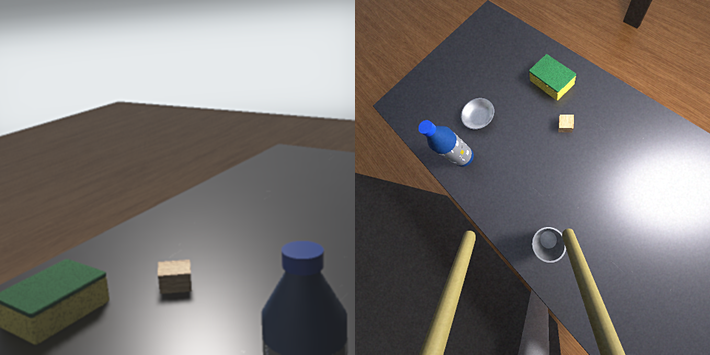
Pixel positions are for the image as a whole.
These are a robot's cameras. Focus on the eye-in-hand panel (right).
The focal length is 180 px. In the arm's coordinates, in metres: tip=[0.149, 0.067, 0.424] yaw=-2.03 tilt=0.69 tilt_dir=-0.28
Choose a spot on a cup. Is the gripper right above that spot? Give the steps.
Cup: pixel (549, 244)
Spot straight below the gripper: (538, 223)
Gap right in the picture ≈ 0.024 m
Gap up in the picture ≈ -0.051 m
Picture right, in the arm's axes = (cos(yaw), sin(yaw)) = (cos(-2.03), sin(-2.03)) = (-0.443, -0.896)
Picture up, in the arm's axes = (-sin(yaw), cos(yaw)) = (0.896, -0.443)
Move = gap right · picture right + gap up · picture up = 0.024 · (-0.443, -0.896) + (-0.051) · (0.896, -0.443) = (-0.056, 0.001) m
Target = tip + move = (0.149, 0.067) + (-0.056, 0.001) = (0.093, 0.068) m
Distance to move = √((-0.056)² + 0.001²) = 0.056 m
Lined up (within 0.02 m)? 0.056 ≥ 0.02, so no
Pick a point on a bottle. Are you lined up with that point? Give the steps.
Bottle: pixel (447, 143)
Spot straight below the gripper: (538, 223)
Gap right in the picture ≈ -0.190 m
Gap up in the picture ≈ 0.179 m
Picture right, in the arm's axes = (cos(yaw), sin(yaw)) = (cos(-2.03), sin(-2.03)) = (-0.443, -0.896)
Picture up, in the arm's axes = (-sin(yaw), cos(yaw)) = (0.896, -0.443)
Move = gap right · picture right + gap up · picture up = -0.190 · (-0.443, -0.896) + 0.179 · (0.896, -0.443) = (0.245, 0.091) m
Target = tip + move = (0.149, 0.067) + (0.245, 0.091) = (0.394, 0.158) m
Distance to move = √(0.245² + 0.091²) = 0.261 m
Lined up (within 0.02 m)? 0.261 ≥ 0.02, so no
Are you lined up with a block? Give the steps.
Block: pixel (566, 123)
Spot straight below the gripper: (538, 223)
Gap right in the picture ≈ 0.087 m
Gap up in the picture ≈ 0.257 m
Picture right, in the arm's axes = (cos(yaw), sin(yaw)) = (cos(-2.03), sin(-2.03)) = (-0.443, -0.896)
Picture up, in the arm's axes = (-sin(yaw), cos(yaw)) = (0.896, -0.443)
Move = gap right · picture right + gap up · picture up = 0.087 · (-0.443, -0.896) + 0.257 · (0.896, -0.443) = (0.192, -0.192) m
Target = tip + move = (0.149, 0.067) + (0.192, -0.192) = (0.341, -0.125) m
Distance to move = √(0.192² + (-0.192)²) = 0.272 m
Lined up (within 0.02 m)? 0.272 ≥ 0.02, so no
